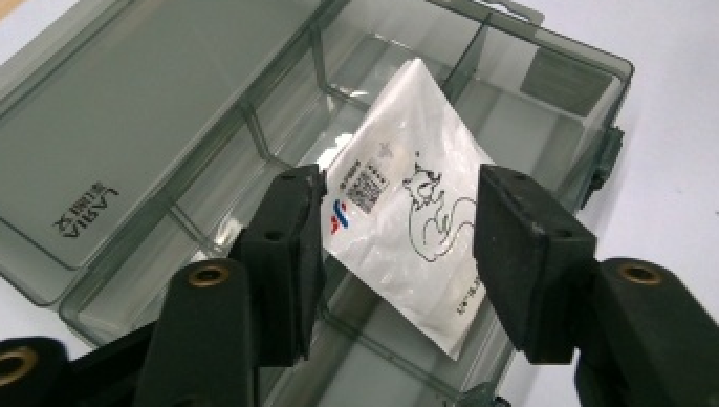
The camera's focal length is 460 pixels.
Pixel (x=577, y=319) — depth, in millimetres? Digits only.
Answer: 80
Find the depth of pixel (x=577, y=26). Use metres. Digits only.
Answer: 0.251
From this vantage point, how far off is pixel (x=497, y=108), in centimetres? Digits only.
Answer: 22.5
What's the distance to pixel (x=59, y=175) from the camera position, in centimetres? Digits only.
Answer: 20.7
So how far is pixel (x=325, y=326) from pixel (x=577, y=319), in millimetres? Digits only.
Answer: 116
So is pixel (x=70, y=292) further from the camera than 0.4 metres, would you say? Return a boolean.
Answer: false
